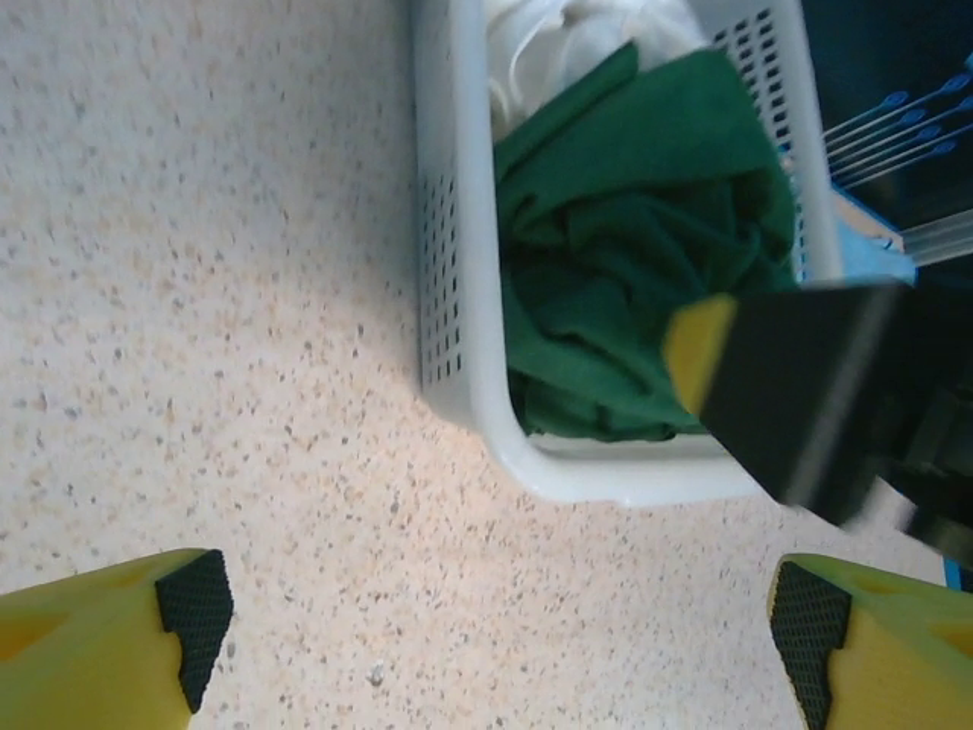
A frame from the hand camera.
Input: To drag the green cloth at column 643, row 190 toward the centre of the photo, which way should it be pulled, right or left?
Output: left
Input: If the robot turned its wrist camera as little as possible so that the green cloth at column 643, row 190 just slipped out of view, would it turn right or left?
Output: left
